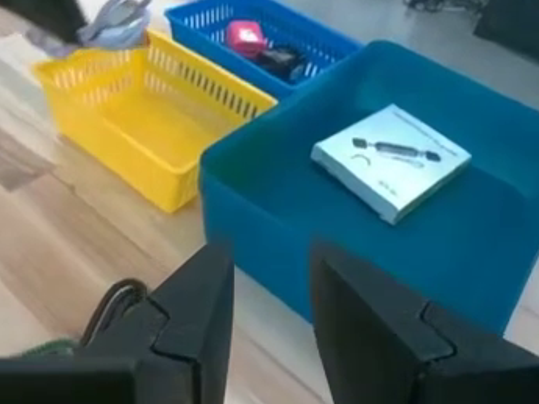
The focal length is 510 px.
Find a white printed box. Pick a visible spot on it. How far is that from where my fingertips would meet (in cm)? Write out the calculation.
Where the fingertips would meet: at (273, 255), depth ≈ 10.9 cm
White printed box: at (391, 158), depth ≈ 40.4 cm
Forward = object depth - fingertip depth = 40.4 - 10.9 = 29.5 cm
Right of the fingertips ≈ 12.2 cm
Down from the fingertips ≈ -2.7 cm
Distance = sqrt(forward^2 + right^2 + down^2) = sqrt(29.5^2 + 12.2^2 + (-2.7)^2) = 32.0 cm
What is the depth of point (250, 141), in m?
0.346
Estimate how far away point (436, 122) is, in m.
0.454
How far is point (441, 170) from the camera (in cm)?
40.4
